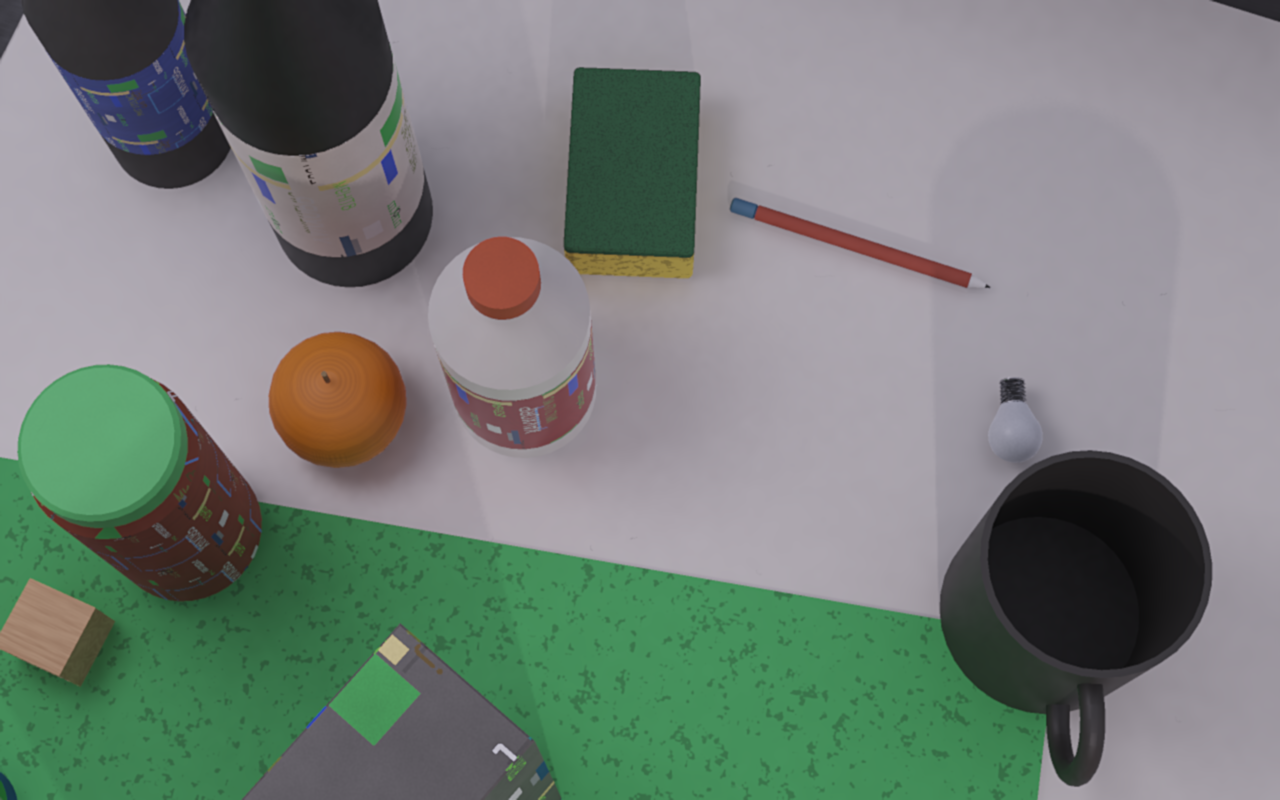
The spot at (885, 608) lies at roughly 847 mm from the camera.
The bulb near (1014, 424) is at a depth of 847 mm.
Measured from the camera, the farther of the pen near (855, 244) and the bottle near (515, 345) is the pen.
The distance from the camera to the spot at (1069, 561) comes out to 848 mm.
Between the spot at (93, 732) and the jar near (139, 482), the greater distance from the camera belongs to the spot at (93, 732).
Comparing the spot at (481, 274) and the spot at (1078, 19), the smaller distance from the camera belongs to the spot at (481, 274).
